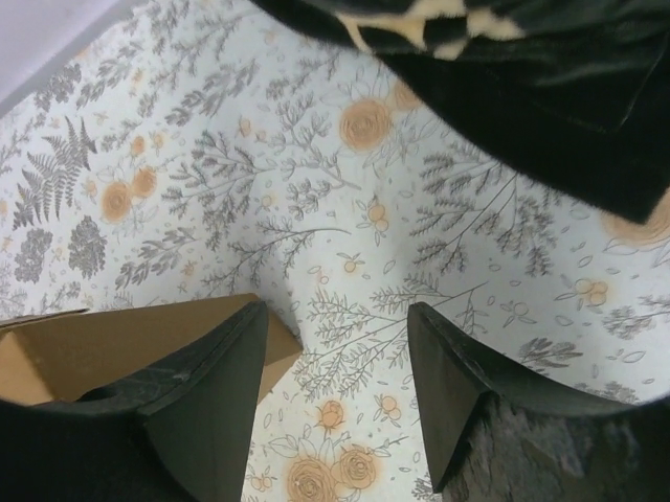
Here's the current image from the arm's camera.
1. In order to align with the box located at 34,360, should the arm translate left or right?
left
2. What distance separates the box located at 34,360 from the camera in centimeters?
17.9
